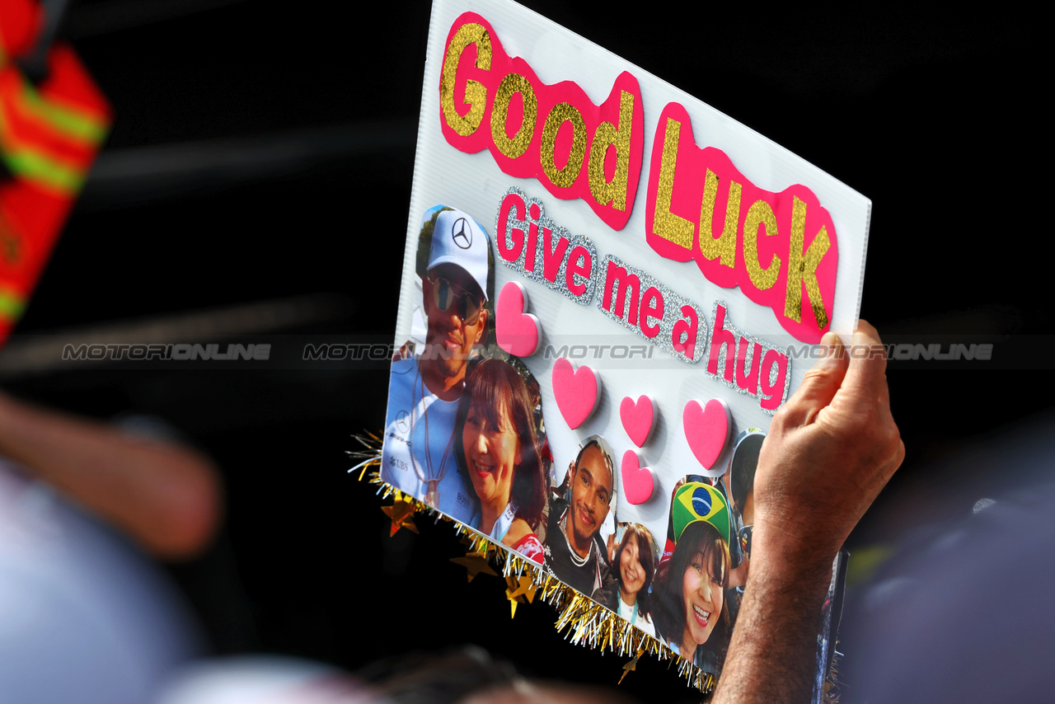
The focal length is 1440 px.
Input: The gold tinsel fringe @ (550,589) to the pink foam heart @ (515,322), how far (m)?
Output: Looks like 0.169 meters.
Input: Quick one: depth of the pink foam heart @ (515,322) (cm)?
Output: 87.4 centimeters.
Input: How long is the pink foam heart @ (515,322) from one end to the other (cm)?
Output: 4.5 centimeters.
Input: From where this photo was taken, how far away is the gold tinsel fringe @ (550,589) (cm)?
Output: Close to 89.8 centimeters.
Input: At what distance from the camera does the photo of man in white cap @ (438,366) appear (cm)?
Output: I'd say 93.3 centimeters.
